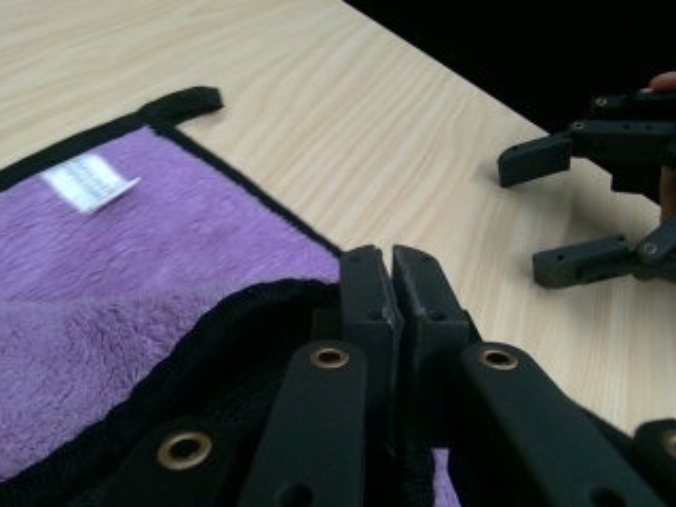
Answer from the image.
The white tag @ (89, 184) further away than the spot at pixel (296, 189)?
no
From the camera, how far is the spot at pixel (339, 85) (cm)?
27.7 centimetres
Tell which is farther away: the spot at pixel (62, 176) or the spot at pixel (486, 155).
the spot at pixel (486, 155)
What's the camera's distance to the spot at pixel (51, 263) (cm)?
14.5 centimetres
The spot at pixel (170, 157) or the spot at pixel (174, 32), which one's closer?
the spot at pixel (170, 157)
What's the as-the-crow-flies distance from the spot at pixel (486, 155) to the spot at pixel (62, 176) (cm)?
23.3 centimetres
